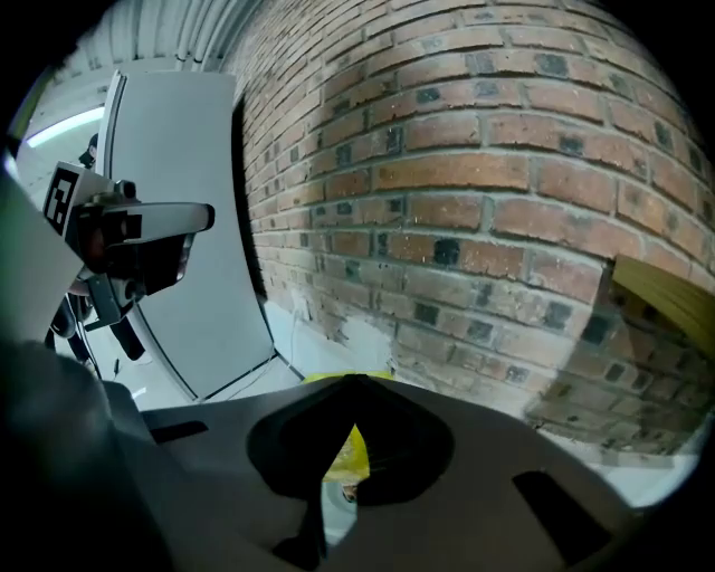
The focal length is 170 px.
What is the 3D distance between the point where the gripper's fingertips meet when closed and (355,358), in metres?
0.398

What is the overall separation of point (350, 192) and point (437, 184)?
16.6 centimetres

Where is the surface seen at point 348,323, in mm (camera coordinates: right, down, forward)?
(-25, 88, 451)

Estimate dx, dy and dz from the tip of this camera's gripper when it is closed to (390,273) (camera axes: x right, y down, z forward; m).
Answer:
(0.069, -0.086, 0.205)

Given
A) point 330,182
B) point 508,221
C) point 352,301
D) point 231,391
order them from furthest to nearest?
point 231,391
point 352,301
point 330,182
point 508,221

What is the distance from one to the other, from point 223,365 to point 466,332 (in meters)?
0.980

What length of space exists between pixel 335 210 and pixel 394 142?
178mm

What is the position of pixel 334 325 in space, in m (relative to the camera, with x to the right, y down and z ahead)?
(-0.068, 0.105, 0.499)

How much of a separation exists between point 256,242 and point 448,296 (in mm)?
799

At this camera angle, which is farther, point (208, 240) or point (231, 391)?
point (231, 391)

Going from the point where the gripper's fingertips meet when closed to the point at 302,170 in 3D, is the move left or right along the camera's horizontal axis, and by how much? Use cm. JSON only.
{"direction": "left", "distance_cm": 13.2}

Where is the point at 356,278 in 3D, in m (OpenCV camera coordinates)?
(-0.001, -0.027, 0.373)

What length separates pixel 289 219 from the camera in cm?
46.3

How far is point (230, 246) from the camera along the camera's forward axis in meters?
0.611

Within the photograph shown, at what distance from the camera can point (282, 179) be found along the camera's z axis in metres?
0.427

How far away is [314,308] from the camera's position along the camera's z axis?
1.782 ft

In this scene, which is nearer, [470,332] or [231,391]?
[470,332]

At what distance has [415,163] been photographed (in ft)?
0.694

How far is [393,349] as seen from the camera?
1.227 ft

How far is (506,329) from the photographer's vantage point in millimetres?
205

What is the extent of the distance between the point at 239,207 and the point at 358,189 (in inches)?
31.83

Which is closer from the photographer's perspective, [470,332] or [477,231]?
[477,231]

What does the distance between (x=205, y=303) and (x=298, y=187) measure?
60.9 cm

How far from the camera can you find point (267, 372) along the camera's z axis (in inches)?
31.25

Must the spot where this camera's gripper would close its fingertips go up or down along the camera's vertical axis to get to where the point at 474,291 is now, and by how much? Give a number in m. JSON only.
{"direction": "up", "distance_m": 0.053}

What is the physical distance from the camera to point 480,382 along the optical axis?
25.6 cm

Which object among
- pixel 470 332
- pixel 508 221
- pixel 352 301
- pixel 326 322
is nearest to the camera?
pixel 508 221
